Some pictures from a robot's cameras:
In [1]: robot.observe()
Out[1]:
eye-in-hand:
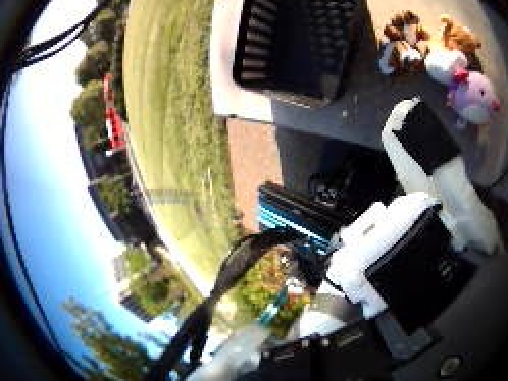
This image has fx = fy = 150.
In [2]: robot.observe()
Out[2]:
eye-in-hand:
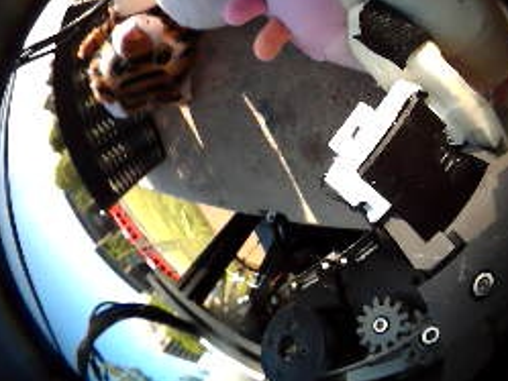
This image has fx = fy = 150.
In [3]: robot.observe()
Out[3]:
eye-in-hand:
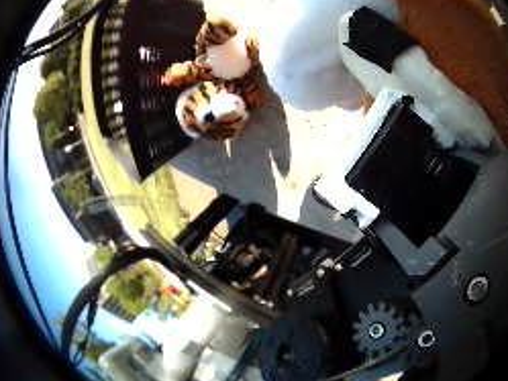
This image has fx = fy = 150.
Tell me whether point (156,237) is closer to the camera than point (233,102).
Nope.
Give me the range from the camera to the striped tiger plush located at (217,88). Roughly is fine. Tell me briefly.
It's roughly 154 mm from the lens.
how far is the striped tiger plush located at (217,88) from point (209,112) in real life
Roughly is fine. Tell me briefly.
I'd say 30 mm.
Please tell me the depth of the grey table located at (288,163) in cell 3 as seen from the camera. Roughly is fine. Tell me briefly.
The camera is 246 mm from the grey table located at (288,163) in cell 3.
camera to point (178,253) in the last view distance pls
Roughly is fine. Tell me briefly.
399 mm, roughly.
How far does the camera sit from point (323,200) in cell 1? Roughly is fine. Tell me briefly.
Point (323,200) in cell 1 sits about 356 mm away.
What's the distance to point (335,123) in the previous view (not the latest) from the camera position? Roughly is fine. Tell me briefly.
The depth is 95 mm.
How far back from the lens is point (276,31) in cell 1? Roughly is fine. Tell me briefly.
Depth: 317 mm.
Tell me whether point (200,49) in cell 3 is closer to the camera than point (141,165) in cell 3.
Yep.
